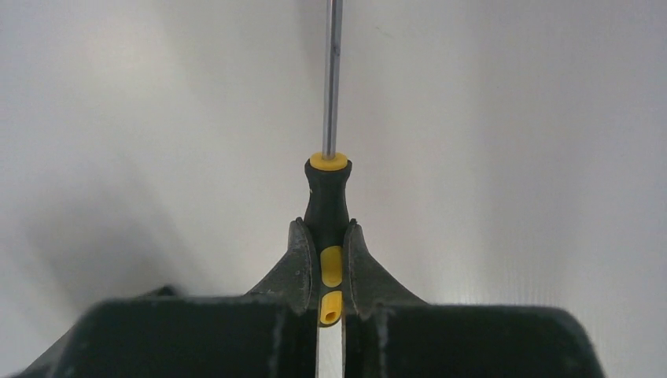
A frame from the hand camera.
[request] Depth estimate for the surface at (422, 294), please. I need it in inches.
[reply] 10.4 inches
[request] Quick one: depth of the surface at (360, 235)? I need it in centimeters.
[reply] 12.5 centimeters
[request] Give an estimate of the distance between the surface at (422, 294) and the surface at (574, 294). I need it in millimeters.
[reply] 115 millimeters
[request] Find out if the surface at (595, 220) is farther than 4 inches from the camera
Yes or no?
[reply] yes
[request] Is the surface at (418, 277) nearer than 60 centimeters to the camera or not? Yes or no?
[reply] yes
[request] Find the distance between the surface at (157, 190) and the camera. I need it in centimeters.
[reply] 24.6 centimeters
